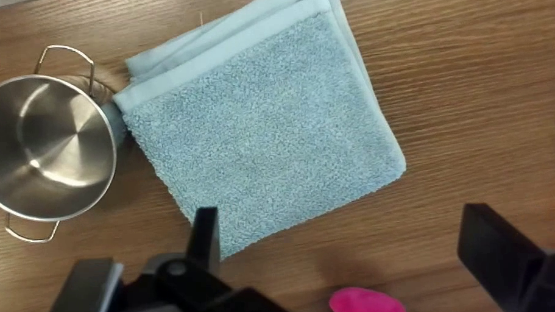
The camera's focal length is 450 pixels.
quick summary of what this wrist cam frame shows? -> A folded light blue towel and a shiny metal pot sit on a wood-grain surface, with black gripper parts and a bright pink object along the bottom edge.
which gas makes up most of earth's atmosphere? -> Nitrogen
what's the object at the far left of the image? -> It's a metal pot with two wire handles.
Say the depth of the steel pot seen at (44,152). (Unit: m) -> 0.358 m
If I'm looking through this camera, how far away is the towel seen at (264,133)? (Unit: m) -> 0.350 m
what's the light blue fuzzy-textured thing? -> It's a folded towel.
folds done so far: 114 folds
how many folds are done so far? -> 114 folds
